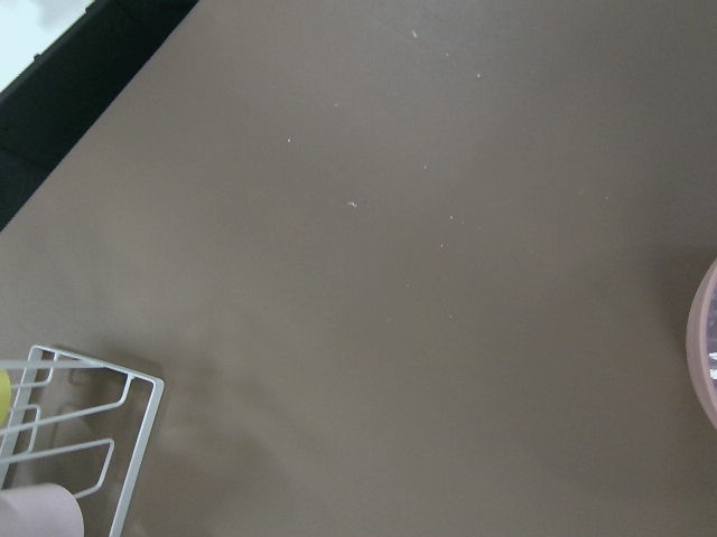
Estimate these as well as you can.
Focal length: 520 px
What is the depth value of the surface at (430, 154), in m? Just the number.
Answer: 0.440
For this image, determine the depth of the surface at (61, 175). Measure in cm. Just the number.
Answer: 51.0
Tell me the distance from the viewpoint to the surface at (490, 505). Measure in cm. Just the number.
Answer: 38.5
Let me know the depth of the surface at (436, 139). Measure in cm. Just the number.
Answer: 44.2
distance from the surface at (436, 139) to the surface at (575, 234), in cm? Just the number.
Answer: 13.7
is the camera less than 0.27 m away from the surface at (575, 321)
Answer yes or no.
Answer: No
